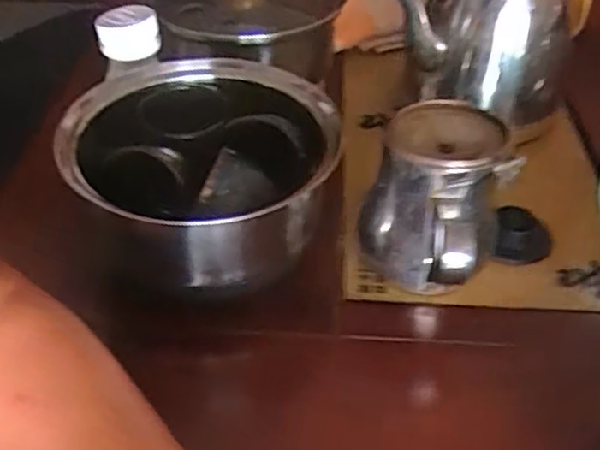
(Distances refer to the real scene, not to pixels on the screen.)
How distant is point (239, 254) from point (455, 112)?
0.512 feet

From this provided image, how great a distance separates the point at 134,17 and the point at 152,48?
0.024m

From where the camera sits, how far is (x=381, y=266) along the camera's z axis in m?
0.435

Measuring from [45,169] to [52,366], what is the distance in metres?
0.665

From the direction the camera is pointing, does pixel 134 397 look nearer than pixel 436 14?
Yes

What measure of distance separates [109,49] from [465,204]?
0.266m

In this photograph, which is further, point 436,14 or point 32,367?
point 436,14

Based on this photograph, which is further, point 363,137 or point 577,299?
point 363,137

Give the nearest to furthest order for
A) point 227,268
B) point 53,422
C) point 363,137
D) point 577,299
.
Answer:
1. point 53,422
2. point 227,268
3. point 577,299
4. point 363,137

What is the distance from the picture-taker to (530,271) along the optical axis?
464 millimetres

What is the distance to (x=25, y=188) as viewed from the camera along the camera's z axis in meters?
0.923

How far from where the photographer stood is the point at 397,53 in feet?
2.256

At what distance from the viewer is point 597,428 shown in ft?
1.414

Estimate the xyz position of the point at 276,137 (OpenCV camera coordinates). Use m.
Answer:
(-0.014, -0.052, 0.404)

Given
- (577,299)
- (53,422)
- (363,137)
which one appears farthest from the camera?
(363,137)

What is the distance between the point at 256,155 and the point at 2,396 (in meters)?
0.183

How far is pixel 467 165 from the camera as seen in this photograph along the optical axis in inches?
14.56

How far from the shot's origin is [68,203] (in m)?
0.921

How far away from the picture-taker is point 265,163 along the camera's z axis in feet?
1.281

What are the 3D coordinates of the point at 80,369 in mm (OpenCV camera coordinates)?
(-103, 68, 322)

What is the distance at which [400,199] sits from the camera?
406mm

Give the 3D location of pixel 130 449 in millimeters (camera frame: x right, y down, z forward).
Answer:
(-73, 97, 295)
